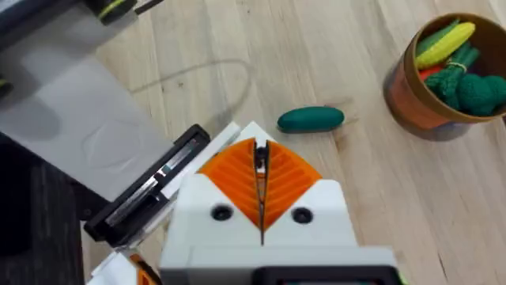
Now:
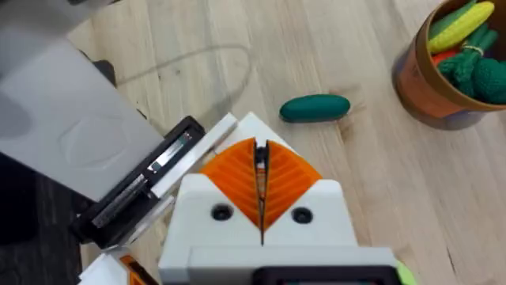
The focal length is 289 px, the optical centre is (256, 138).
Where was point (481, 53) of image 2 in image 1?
[464, 69]
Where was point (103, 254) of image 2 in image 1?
[113, 252]
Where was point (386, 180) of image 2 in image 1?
[379, 189]
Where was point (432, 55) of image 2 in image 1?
[420, 70]
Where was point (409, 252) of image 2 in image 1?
[401, 259]
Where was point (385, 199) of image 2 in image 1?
[378, 207]
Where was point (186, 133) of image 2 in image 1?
[194, 139]
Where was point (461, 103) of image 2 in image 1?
[447, 115]
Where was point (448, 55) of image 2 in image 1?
[434, 70]
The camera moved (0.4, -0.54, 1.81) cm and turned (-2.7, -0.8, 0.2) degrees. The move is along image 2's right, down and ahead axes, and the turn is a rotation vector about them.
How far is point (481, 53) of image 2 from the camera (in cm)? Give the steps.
Match in image 1: (464, 69)
Lens distortion: small
With the camera's turn undone = (464, 69) rotated by (2.7, 0.8, -0.2) degrees = (473, 53)
Parallax in x = 473 − 481 = -8 px, too small to triangulate
Depth ≈ 34.5 cm
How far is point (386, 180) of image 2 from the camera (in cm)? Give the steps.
Match in image 1: (379, 189)
Lens distortion: small
With the camera's turn undone = (379, 189) rotated by (2.7, 0.8, -0.2) degrees = (383, 175)
Parallax in y = 175 − 180 = -5 px, too small to triangulate
Depth ≈ 38.4 cm
